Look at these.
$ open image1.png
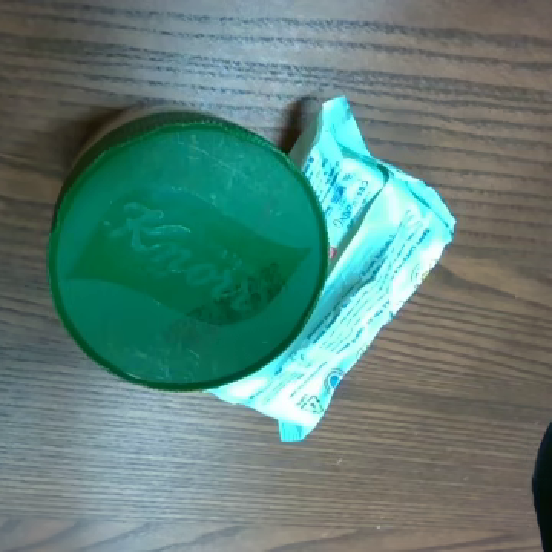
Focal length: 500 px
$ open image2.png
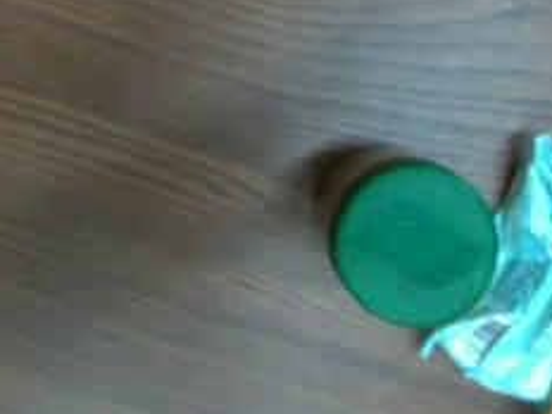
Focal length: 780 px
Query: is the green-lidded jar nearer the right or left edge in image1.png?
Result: left
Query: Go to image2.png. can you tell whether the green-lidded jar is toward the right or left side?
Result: right
